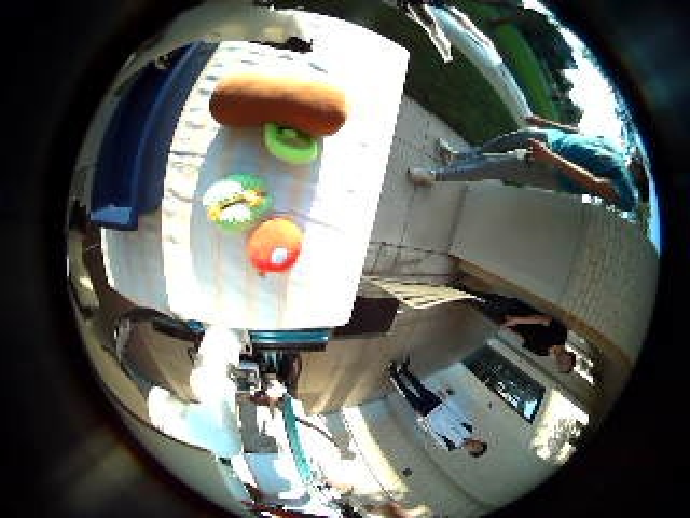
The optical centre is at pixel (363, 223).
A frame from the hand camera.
**Question:** Work out how far point column 492, row 268 is from the camera's viewpoint.
(A) 1960 mm
(B) 1127 mm
**Answer:** B

**Question:** How far into the scene is point column 471, row 251, counting from the camera?
(A) 2009 mm
(B) 1341 mm
**Answer:** B

**Question:** What distance separates point column 354, row 232 from the camera?
(A) 208 mm
(B) 313 mm
**Answer:** B

**Question:** Find the depth of point column 253, row 311.
(A) 122 mm
(B) 267 mm
**Answer:** B

**Question:** In this image, which is closer: point column 285, row 339 or point column 335, row 348?
(A) point column 285, row 339
(B) point column 335, row 348
**Answer:** A

